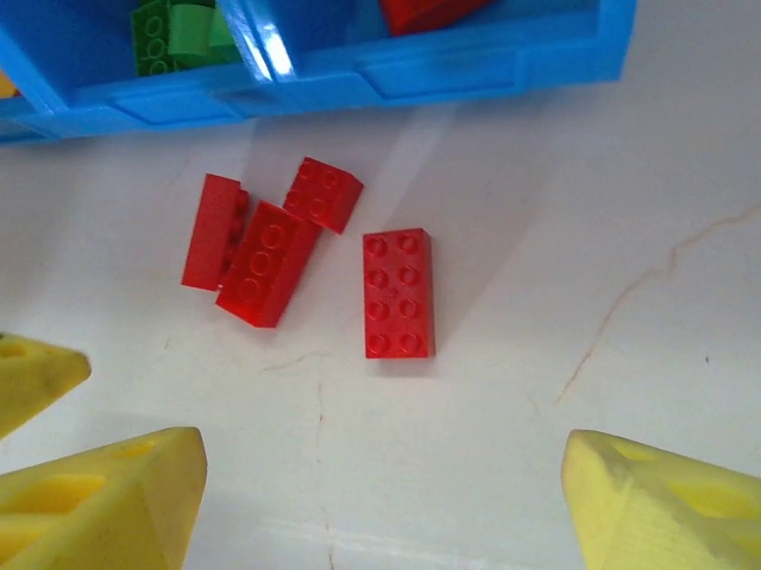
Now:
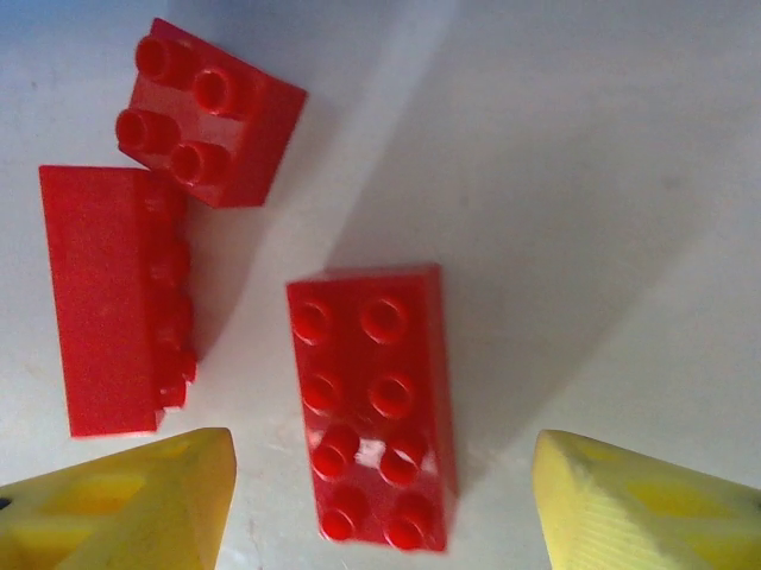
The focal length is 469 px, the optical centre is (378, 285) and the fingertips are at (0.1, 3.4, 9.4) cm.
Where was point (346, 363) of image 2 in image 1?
[388, 264]
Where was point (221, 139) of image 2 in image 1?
[330, 199]
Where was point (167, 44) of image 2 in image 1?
[312, 165]
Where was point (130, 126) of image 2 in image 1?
[291, 195]
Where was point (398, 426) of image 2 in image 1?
[411, 291]
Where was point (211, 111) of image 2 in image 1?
[328, 187]
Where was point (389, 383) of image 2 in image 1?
[408, 270]
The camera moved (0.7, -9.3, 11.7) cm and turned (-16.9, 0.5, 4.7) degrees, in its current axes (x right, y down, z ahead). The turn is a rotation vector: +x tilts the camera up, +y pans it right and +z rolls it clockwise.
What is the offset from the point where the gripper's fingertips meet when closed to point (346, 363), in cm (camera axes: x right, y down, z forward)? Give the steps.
Match in image 1: (388, 264)
Lens distortion: small
Without the rotation = (388, 264) rotated by (16.9, -0.5, -4.7) degrees = (377, 119)
Shift in y = 119 − 363 = -244 px
Pixels from centre = 119 − 285 = -166 px
Depth = (focal length × move down − pixels from centre × move ahead) ÷ shift = (469 × (-9.3) − (-166) × 11.7) ÷ (-244) = (-4361.7 − (-1942.2)) ÷ (-244) = -2419.5 ÷ (-244) = 9.9 cm
Right of the camera = (x − centre x) × depth ÷ focal length = (346 − 378) × 9.9 ÷ 469 = -0.7 cm
Down from the camera = (y − centre y) × depth ÷ focal length = (363 − 285) × 9.9 ÷ 469 = 1.6 cm
Offset = (right, down, depth) − fingertips = (-0.7, 1.6, 9.9) − (0.1, 3.4, 9.4) = (-0.8, -1.8, 0.5) cm
Is that point where the fingertips would close? maybe
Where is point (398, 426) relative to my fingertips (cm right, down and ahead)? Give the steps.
Match in image 1: (411, 291)
Lens distortion: small
Without the rotation = (411, 291) rotated by (16.9, -0.5, -4.7) degrees = (403, 146)
Shift in y = 146 − 426 = -280 px
Pixels from centre = 146 − 285 = -139 px
Depth = (focal length × move down − pixels from centre × move ahead) ÷ shift = (469 × (-9.3) − (-139) × 11.7) ÷ (-280) = (-4361.7 − (-1626.3)) ÷ (-280) = -2735.4 ÷ (-280) = 9.8 cm
Right of the camera = (x − centre x) × depth ÷ focal length = (398 − 378) × 9.8 ÷ 469 = 0.4 cm
Down from the camera = (y − centre y) × depth ÷ focal length = (426 − 285) × 9.8 ÷ 469 = 2.9 cm
Offset = (right, down, depth) − fingertips = (0.4, 2.9, 9.8) − (0.1, 3.4, 9.4) = (0.3, -0.5, 0.4) cm
Is that point where the fingertips would close? maybe
